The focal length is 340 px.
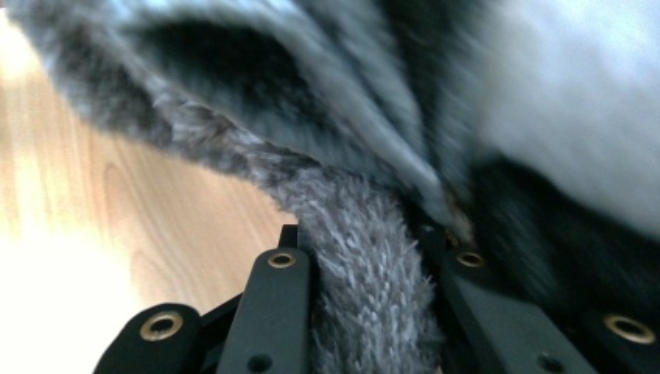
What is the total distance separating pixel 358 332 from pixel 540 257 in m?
0.04

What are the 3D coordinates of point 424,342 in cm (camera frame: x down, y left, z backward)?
(3.0, -1.9, -6.6)

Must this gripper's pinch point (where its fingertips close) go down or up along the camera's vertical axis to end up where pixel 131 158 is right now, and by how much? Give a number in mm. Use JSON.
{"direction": "up", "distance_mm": 23}

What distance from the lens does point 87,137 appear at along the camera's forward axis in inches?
7.79

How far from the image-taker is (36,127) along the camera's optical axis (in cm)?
20.2

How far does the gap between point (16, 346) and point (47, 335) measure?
0.01 m

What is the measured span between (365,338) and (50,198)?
7.56 inches

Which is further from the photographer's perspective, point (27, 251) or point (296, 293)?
point (27, 251)

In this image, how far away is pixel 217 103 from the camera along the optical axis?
0.235ft

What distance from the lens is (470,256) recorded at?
2.95 inches

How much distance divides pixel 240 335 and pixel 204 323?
0.01m

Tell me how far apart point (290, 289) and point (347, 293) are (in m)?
0.01

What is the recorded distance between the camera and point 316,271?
7.6cm

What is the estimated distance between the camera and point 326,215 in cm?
7.7

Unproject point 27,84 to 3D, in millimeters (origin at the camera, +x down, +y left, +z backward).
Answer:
(-67, 198, -221)

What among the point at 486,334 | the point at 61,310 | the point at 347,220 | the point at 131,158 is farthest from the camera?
the point at 131,158

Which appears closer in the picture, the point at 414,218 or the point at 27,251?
the point at 414,218

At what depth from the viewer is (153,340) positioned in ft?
0.18

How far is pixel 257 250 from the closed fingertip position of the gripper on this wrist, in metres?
0.07

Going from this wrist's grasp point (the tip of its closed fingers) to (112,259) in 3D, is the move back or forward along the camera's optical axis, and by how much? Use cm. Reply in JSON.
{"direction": "forward", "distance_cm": 4.8}

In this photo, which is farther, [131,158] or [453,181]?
[131,158]

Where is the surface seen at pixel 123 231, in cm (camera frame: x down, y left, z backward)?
(2.2, 10.2, -16.8)

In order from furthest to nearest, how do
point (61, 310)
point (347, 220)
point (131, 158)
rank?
1. point (131, 158)
2. point (61, 310)
3. point (347, 220)

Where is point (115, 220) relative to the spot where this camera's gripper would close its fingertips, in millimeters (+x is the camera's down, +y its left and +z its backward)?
(11, 117, -58)

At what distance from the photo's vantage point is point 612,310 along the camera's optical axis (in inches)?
2.33

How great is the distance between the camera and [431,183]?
73mm
